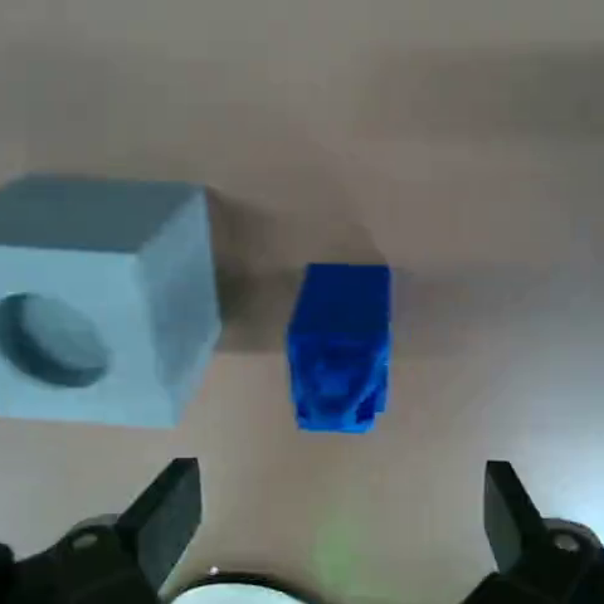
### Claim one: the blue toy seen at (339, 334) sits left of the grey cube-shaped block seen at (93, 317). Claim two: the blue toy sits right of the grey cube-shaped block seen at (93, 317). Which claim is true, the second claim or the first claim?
The second claim

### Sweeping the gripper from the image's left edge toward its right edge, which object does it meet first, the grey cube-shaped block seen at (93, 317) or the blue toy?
The grey cube-shaped block

